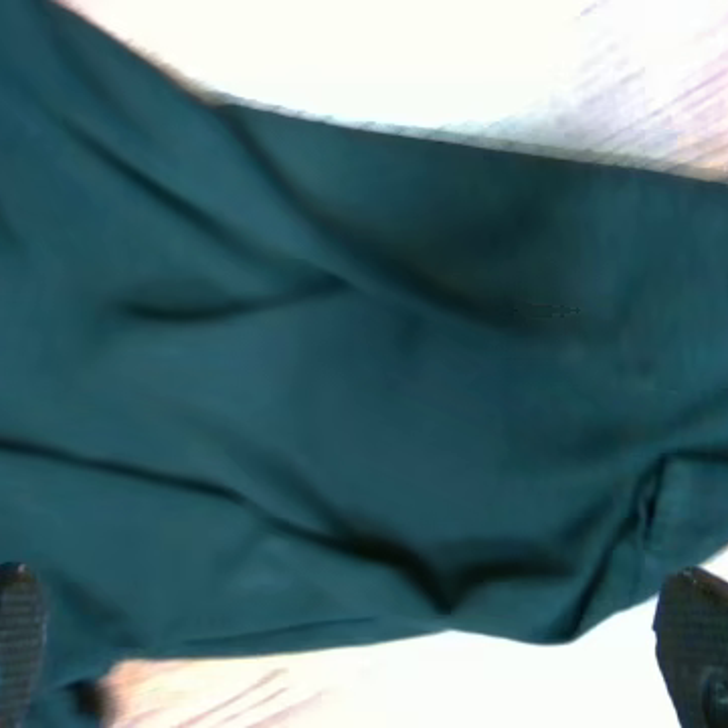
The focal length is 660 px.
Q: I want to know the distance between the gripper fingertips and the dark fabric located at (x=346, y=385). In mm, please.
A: 205
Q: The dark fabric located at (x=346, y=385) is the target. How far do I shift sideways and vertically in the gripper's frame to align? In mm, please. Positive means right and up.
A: (-2, -62)
